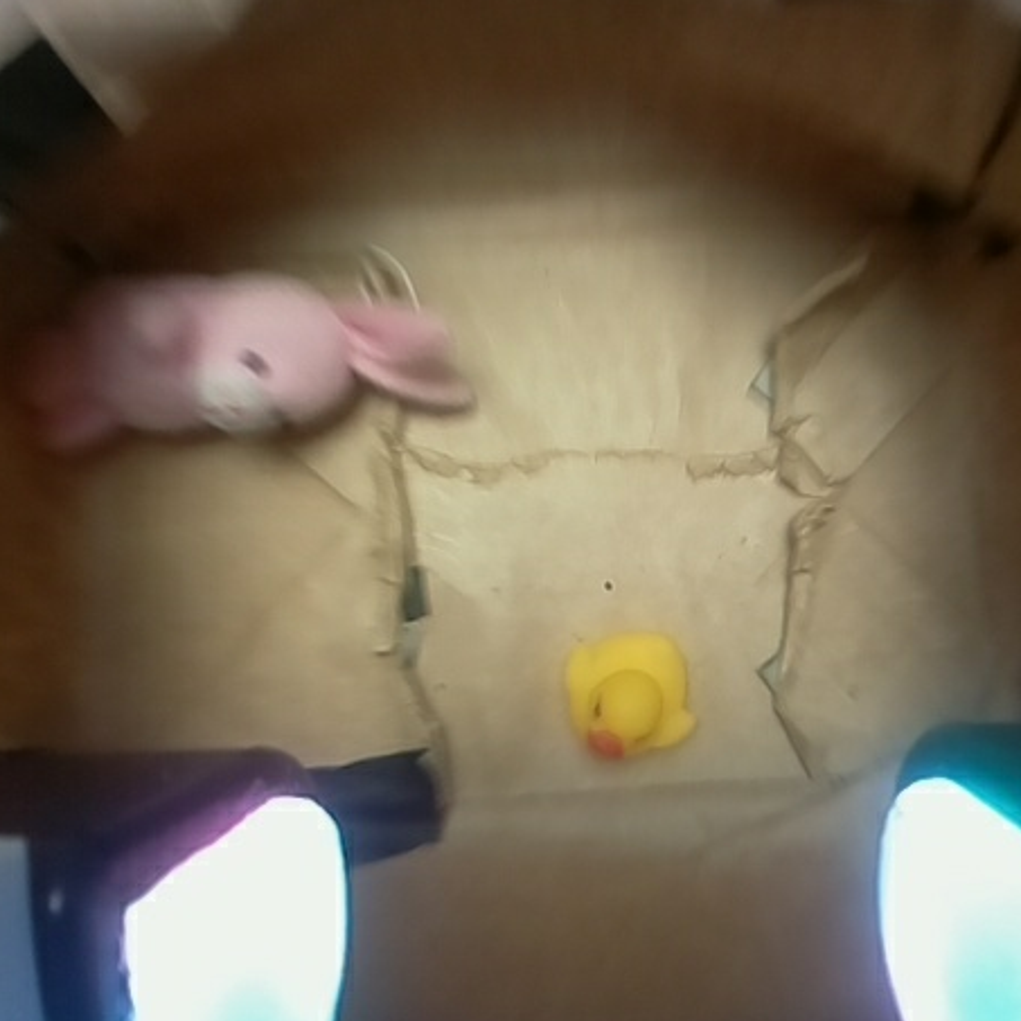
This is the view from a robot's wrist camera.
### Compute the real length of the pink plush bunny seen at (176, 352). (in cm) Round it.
10 cm.

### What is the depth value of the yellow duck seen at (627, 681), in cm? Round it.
18 cm.

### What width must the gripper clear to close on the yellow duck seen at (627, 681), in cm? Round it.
3 cm.

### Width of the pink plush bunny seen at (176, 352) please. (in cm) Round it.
4 cm.

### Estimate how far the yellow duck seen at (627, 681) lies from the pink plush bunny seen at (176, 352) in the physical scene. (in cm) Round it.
13 cm.

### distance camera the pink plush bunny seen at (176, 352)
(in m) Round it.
0.17 m.

